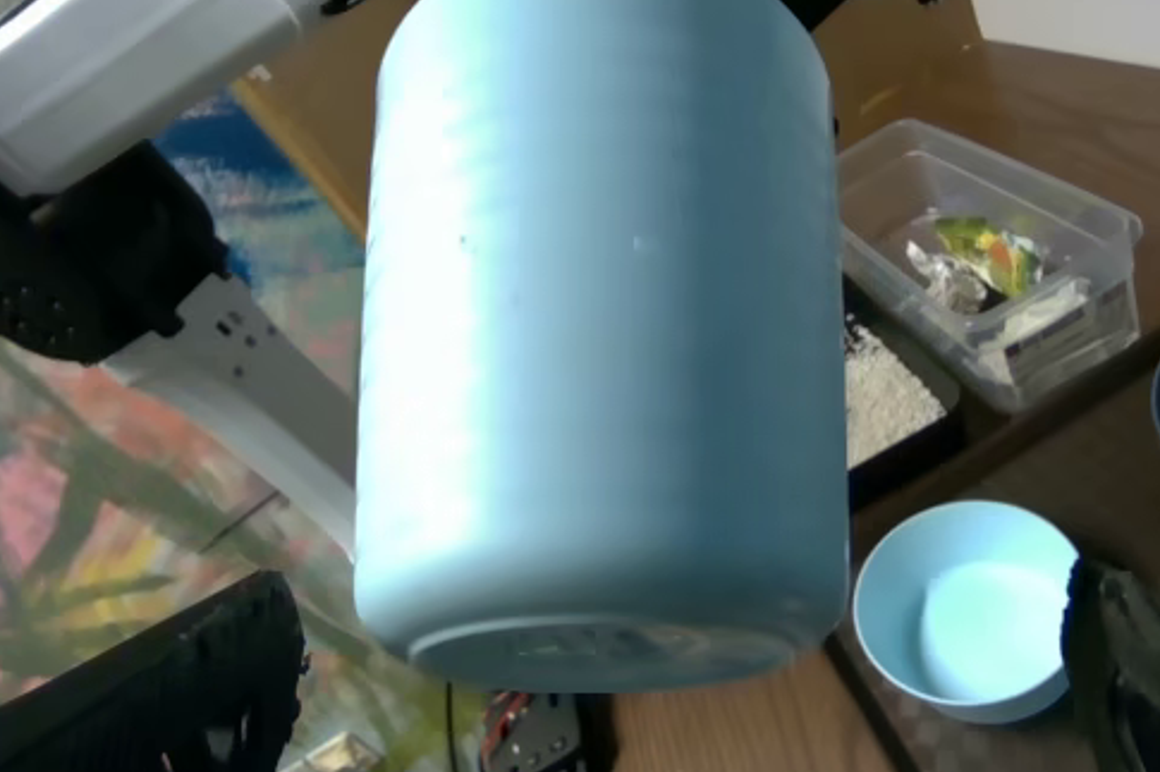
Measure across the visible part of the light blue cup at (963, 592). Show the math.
True size ≈ 12.0 cm
Edge pixels: (954, 719), (970, 502)
Size in pixels = √((970 - 954)² + (719 - 502)²) = 218 px
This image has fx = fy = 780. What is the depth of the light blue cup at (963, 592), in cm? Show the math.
Depth = focal length × true size / size in pixels = 780 × 12.0 / 218 = 42.9 cm
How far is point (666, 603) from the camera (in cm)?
8.0
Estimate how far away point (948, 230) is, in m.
0.668
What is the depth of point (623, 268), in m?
0.088
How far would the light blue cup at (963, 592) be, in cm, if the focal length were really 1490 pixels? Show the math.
Depth = focal length × true size / size in pixels = 1490 × 12.0 / 218 = 82.0 cm
